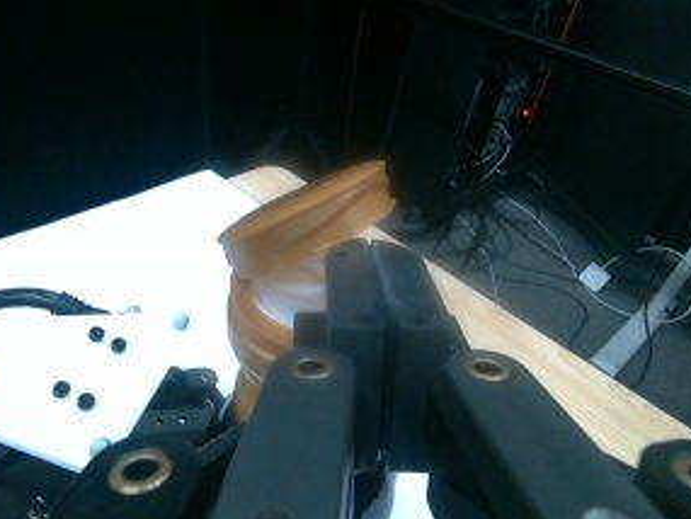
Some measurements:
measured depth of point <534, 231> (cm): 191.1
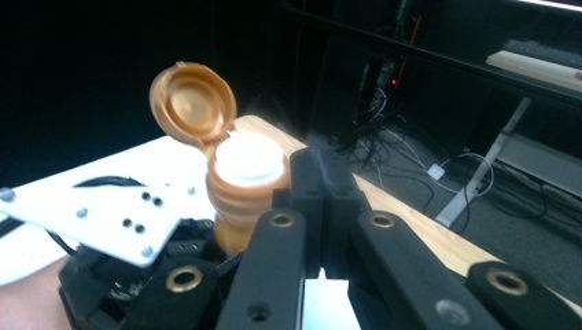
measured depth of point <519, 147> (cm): 135.3
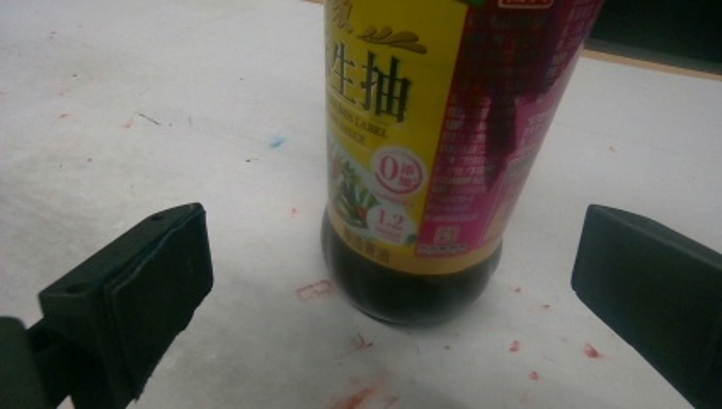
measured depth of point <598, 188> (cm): 20.3
